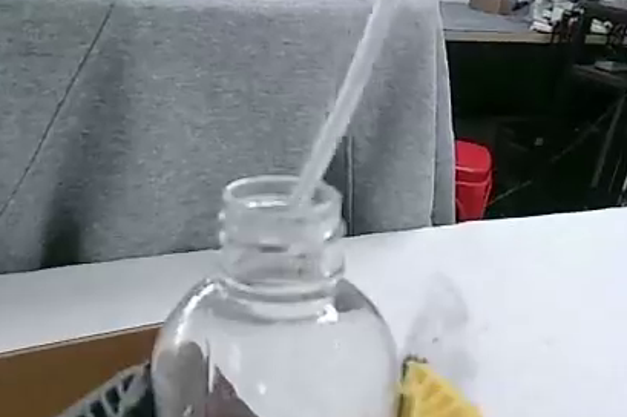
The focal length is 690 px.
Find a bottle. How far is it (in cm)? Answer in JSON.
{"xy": [276, 368], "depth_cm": 11.0}
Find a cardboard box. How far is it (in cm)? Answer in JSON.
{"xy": [25, 387], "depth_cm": 34.8}
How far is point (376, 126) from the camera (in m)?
0.586
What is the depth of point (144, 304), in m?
0.492
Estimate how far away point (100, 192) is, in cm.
52.4
